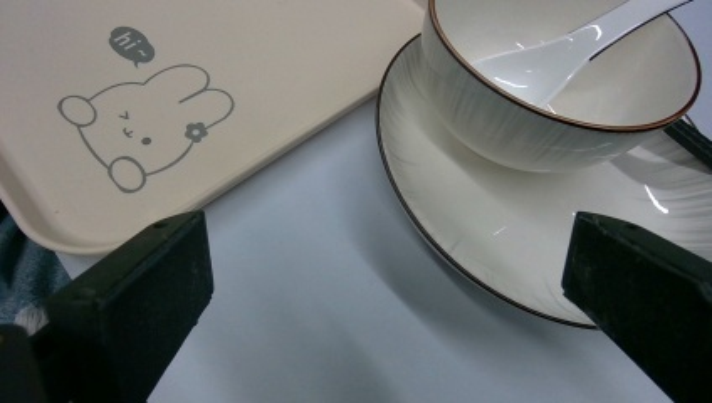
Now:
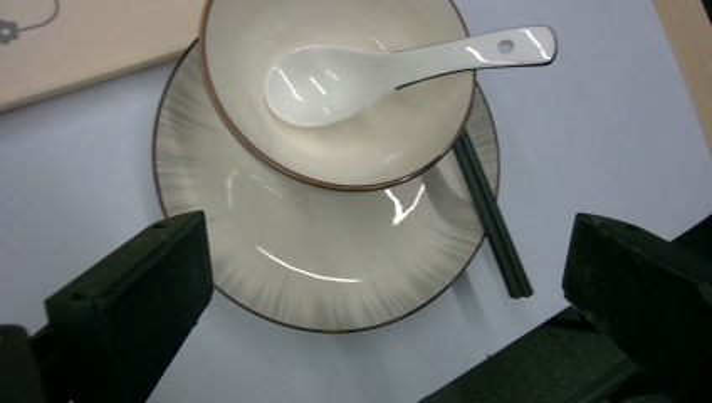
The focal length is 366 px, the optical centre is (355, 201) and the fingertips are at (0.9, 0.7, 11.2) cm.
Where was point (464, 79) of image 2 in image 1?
[661, 23]
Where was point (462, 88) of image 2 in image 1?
[661, 32]
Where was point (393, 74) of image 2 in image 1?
[582, 48]
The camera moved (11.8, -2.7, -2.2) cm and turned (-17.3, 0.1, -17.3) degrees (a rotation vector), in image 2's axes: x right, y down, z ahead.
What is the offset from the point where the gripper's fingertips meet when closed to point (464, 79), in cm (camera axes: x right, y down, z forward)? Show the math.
In image 1: (661, 23)
Lens distortion: small
Without the rotation = (661, 23) rotated by (17.3, -0.1, 17.3) degrees = (778, -10)
Disparity in x = 778 - 464 = 314 px
Pixels from centre = 778 - 355 = 423 px
Depth = (focal length * move right - pixels from centre * move ahead) / disparity = (366 * 11.8 - 423 * (-2.2)) / 314 = (4318.8 - (-930.6)) / 314 = 5249.4 / 314 = 16.7 cm
Right of the camera = (x - centre x) * depth / focal length = (464 - 355) * 16.7 / 366 = 5.0 cm
Down from the camera = (y - centre y) * depth / focal length = (79 - 201) * 16.7 / 366 = -5.6 cm
Offset = (right, down, depth) - fingertips = (5.0, -5.6, 16.7) - (0.9, 0.7, 11.2) = (4.1, -6.3, 5.5) cm
Is that point where the fingertips would close? no
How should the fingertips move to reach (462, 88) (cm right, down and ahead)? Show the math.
In image 1: (661, 32)
Lens distortion: small
Without the rotation = (661, 32) rotated by (17.3, -0.1, 17.3) degrees = (771, 1)
Disparity in x = 771 - 462 = 309 px
Pixels from centre = 771 - 355 = 416 px
Depth = (focal length * move right - pixels from centre * move ahead) / disparity = (366 * 11.8 - 416 * (-2.2)) / 309 = (4318.8 - (-915.2)) / 309 = 5234 / 309 = 16.9 cm
Right of the camera = (x - centre x) * depth / focal length = (462 - 355) * 16.9 / 366 = 4.9 cm
Down from the camera = (y - centre y) * depth / focal length = (88 - 201) * 16.9 / 366 = -5.2 cm
Offset = (right, down, depth) - fingertips = (4.9, -5.2, 16.9) - (0.9, 0.7, 11.2) = (4.0, -5.9, 5.7) cm
Is that point where the fingertips would close? no
